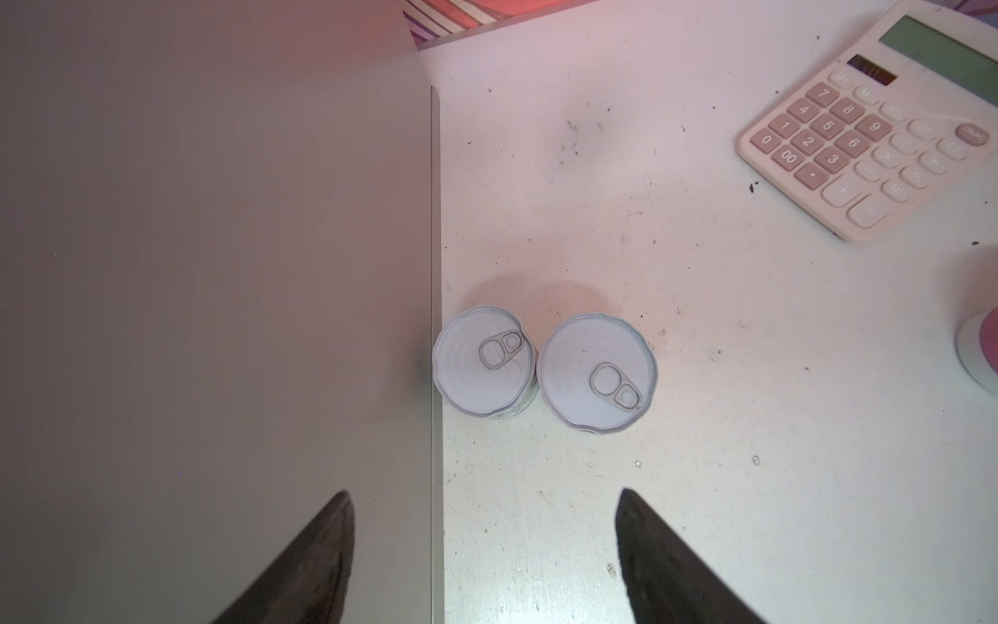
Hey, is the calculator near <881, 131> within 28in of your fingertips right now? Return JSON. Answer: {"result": true}
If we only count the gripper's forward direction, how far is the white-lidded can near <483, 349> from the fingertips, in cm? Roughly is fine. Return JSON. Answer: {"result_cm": 15}
